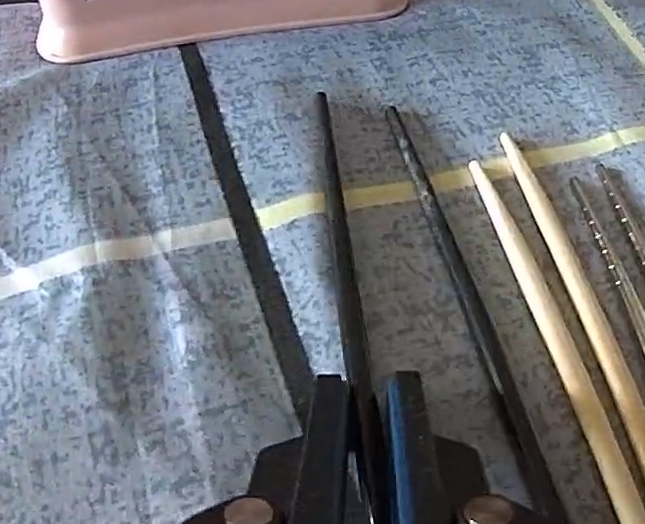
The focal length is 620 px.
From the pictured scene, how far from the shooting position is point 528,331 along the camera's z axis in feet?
0.46

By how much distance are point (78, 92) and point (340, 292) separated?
112mm

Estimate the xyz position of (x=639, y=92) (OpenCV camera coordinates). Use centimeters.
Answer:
(11.5, -6.1, 19.7)

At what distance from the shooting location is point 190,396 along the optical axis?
0.13 metres

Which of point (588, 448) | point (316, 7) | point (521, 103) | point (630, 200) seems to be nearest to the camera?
point (588, 448)

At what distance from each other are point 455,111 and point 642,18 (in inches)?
4.64

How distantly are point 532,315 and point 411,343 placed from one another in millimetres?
32

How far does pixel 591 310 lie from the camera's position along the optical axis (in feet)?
0.46

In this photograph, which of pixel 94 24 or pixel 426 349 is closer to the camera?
pixel 426 349

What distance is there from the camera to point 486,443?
0.12 meters

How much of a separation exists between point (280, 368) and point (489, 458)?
0.05 meters

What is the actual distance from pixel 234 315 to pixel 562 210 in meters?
0.09

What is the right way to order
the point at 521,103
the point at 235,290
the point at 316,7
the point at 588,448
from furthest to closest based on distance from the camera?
the point at 316,7, the point at 521,103, the point at 235,290, the point at 588,448

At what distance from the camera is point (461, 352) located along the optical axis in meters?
0.14

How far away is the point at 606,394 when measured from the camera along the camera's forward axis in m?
0.13

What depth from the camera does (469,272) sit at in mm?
149

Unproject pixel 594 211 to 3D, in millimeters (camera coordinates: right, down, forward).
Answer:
(77, -14, 163)

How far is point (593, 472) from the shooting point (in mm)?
119

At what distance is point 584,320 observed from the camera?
0.457 feet

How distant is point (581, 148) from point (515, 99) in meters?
0.03

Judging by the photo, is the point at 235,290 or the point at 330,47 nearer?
the point at 235,290

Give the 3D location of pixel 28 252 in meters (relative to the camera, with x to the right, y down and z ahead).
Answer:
(-0.077, -0.002, 0.148)

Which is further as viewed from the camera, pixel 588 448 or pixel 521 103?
pixel 521 103
